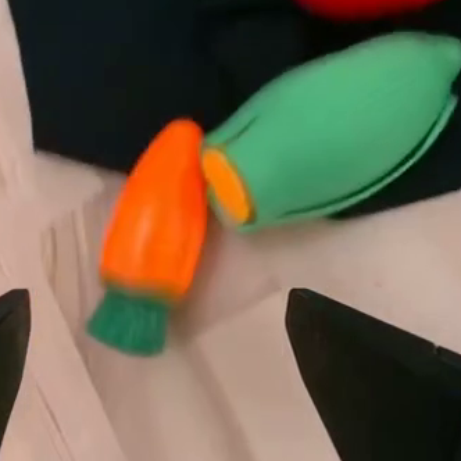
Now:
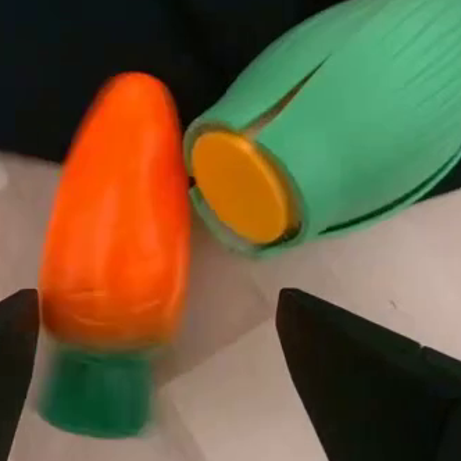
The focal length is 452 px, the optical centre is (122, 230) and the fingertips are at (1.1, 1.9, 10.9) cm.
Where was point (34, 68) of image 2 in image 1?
[122, 112]
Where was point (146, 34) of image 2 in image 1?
[196, 86]
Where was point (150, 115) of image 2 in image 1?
[185, 147]
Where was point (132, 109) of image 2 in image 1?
[174, 143]
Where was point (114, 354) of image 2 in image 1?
[143, 300]
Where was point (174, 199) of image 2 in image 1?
[196, 198]
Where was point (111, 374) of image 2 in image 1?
[141, 312]
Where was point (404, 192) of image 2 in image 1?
[348, 191]
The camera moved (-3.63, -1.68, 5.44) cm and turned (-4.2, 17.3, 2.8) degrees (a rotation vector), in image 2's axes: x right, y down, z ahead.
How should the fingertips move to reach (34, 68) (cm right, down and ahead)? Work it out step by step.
Match in image 1: (122, 112)
Lens distortion: small
With the camera's turn undone = (122, 112) rotated by (4.2, -17.3, -2.8) degrees = (-28, 72)
Disparity in x = -28 - 34 = -62 px
Pixels from centre = -28 - 122 = -150 px
Depth = (focal length * move right - pixels from centre * move ahead) / disparity = (452 * (-3.63) - (-150) * 5.44) / (-62) = (-1640.76 - (-816)) / (-62) = -824.76 / (-62) = 13.3 cm
Right of the camera = (x - centre x) * depth / focal length = (34 - 122) * 13.3 / 452 = -2.6 cm
Down from the camera = (y - centre y) * depth / focal length = (68 - 230) * 13.3 / 452 = -4.8 cm
From the fingertips = (right, down, depth) - fingertips = (-2.6, -4.8, 13.3) - (1.1, 1.9, 10.9) = (-3.7, -6.7, 2.4) cm
Is that point where the fingertips would close? no
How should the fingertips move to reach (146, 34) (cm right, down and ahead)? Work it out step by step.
Match in image 1: (196, 86)
Lens distortion: small
With the camera's turn undone = (196, 86) rotated by (4.2, -17.3, -2.8) degrees = (50, 48)
Disparity in x = 50 - 146 = -96 px
Pixels from centre = 50 - 122 = -72 px
Depth = (focal length * move right - pixels from centre * move ahead) / disparity = (452 * (-3.63) - (-72) * 5.44) / (-96) = (-1640.76 - (-391.68)) / (-96) = -1249.08 / (-96) = 13.0 cm
Right of the camera = (x - centre x) * depth / focal length = (146 - 122) * 13.0 / 452 = 0.7 cm
Down from the camera = (y - centre y) * depth / focal length = (34 - 230) * 13.0 / 452 = -5.6 cm
From the fingertips = (right, down, depth) - fingertips = (0.7, -5.6, 13.0) - (1.1, 1.9, 10.9) = (-0.4, -7.5, 2.1) cm
Is that point where the fingertips would close? no
